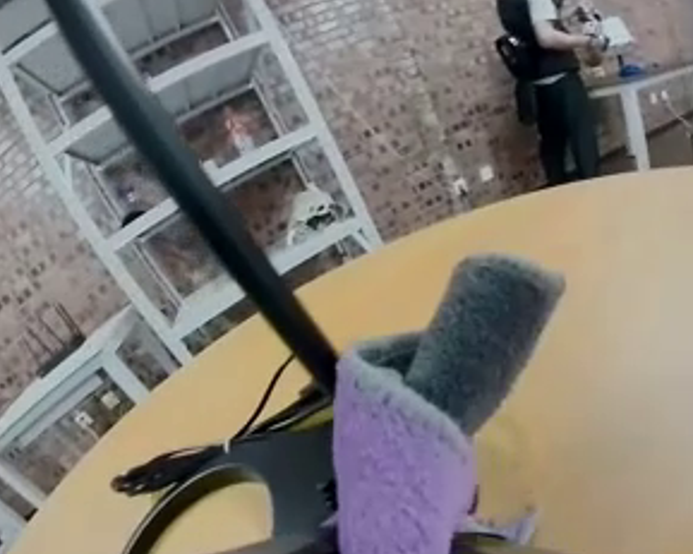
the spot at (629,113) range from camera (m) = 1.561
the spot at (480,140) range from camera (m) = 2.311
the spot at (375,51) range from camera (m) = 2.041
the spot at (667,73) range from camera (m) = 1.593
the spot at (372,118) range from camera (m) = 2.117
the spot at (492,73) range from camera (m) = 2.241
